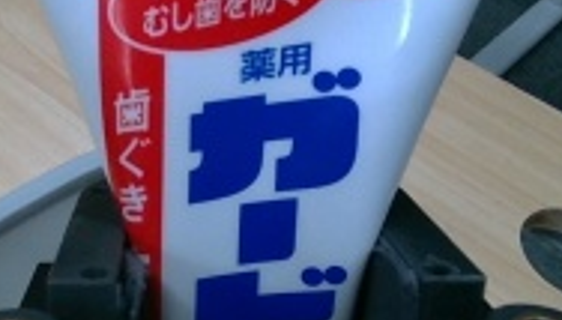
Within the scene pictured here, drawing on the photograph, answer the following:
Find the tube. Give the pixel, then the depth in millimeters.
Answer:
(270,145), 73 millimeters

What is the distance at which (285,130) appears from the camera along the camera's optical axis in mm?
72

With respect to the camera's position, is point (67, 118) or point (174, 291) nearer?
point (174, 291)

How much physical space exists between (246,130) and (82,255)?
24 millimetres

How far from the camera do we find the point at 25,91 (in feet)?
1.065

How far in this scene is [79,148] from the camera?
30.7 centimetres

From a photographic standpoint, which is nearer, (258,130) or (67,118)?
(258,130)

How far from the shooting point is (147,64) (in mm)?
67

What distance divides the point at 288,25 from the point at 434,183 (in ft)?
0.906

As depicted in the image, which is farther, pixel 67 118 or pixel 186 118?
pixel 67 118

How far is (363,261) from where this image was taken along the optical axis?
83mm

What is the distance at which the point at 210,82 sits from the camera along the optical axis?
0.226 feet

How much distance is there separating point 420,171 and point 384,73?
0.884 feet

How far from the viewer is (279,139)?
0.073 m

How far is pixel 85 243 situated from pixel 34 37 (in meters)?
0.308

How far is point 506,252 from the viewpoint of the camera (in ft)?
1.031

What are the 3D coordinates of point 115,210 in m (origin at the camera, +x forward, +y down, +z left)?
(0.084, 0.007, 0.022)

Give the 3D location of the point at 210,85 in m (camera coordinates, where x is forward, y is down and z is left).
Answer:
(0.069, -0.008, 0.008)
